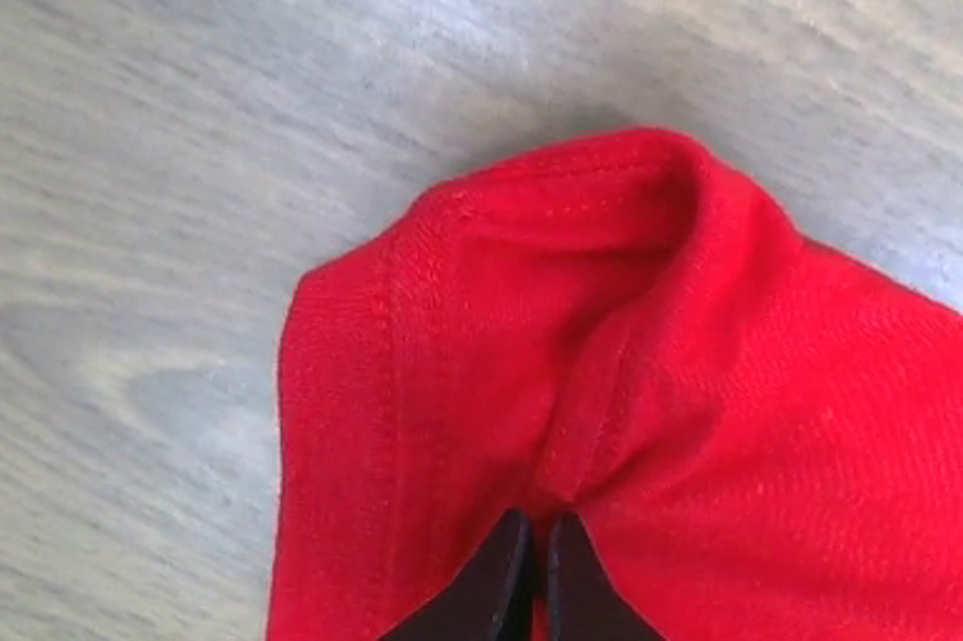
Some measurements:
What is the lateral distance, with direction, from the gripper tips to the red t-shirt at [874, 479]? Give it in centimetres. Just the number. Count left as positive.

-5.0

Let me know the depth of the red t-shirt at [874, 479]. Give it in centimetres. Just the number.

14.6

